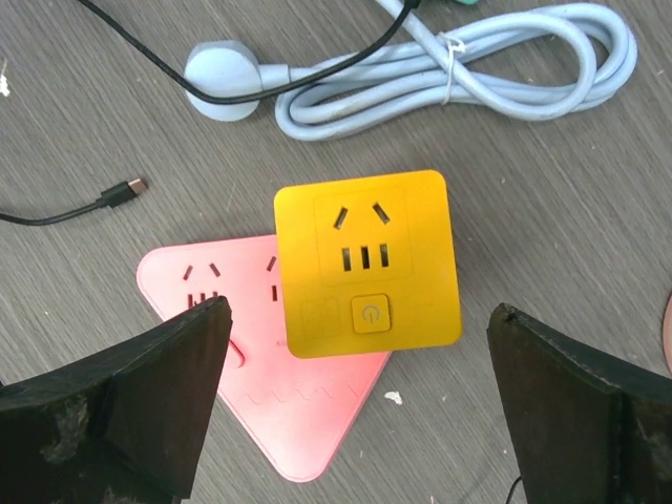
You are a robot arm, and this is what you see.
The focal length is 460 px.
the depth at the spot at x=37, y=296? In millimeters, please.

The spot at x=37, y=296 sits about 270 millimeters away.

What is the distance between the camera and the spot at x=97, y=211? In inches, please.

The spot at x=97, y=211 sits about 10.4 inches away.

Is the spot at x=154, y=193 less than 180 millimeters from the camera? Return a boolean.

False

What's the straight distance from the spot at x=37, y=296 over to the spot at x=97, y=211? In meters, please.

Looks like 0.061 meters.

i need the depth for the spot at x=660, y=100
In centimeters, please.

I'd say 22.4 centimeters.

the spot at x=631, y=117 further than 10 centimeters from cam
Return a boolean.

True

